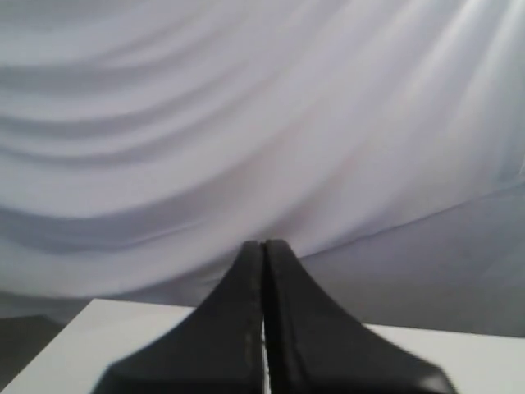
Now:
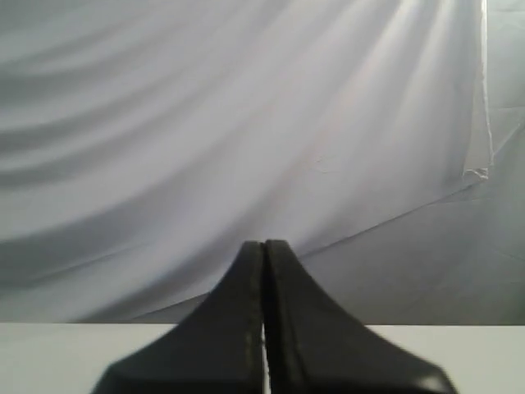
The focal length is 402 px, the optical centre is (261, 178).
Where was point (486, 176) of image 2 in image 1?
out of view
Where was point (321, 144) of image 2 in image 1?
[377, 137]
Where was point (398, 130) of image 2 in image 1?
[457, 124]
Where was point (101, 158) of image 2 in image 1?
[170, 147]
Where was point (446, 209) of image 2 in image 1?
[500, 203]
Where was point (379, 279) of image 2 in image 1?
[426, 264]
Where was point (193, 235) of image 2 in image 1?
[252, 218]
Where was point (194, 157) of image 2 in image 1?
[253, 147]
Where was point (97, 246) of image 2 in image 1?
[169, 223]
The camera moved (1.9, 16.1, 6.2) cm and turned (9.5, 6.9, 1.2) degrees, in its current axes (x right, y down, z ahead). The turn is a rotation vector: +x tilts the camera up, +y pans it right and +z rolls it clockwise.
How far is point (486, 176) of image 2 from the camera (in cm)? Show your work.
In image 1: out of view, so can't triangulate
Depth ~ 108.4 cm
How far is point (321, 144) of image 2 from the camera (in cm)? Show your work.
In image 1: (377, 137)
Lens distortion: small
With the camera's turn undone = (377, 137) rotated by (-9.5, -6.9, -1.2) degrees = (326, 202)
Parallax in y = 202 - 144 = 58 px
Pixels from centre = 202 - 178 = 24 px
Depth = (focal length * move down - pixels from centre * move ahead) / parallax = (402 * 16.1 - 24 * 6.2) / 58 = (6472.2 - 148.8) / 58 = 6323.4 / 58 = 109.0 cm
